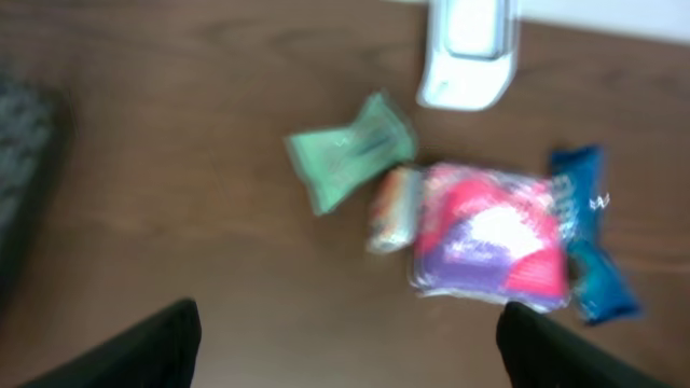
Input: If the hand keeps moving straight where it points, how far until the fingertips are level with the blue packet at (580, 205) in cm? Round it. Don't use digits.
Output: Twenty-six centimetres
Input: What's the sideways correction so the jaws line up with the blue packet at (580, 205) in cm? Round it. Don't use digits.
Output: Right twenty-five centimetres
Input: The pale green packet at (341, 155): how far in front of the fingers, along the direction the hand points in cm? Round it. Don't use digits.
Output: Twenty-six centimetres
